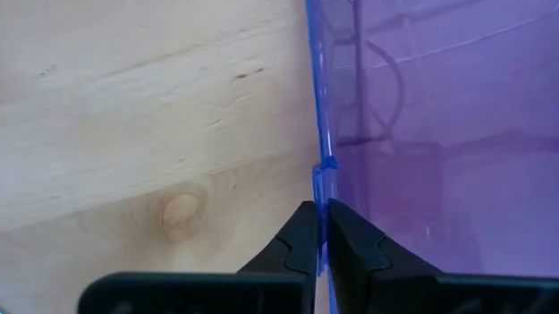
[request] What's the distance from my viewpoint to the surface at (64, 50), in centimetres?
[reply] 11.1 cm
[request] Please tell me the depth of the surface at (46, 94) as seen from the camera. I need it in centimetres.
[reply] 11.3 cm
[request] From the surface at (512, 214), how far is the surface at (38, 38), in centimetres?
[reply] 21.9 cm
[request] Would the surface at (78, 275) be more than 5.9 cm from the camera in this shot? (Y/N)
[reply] Y
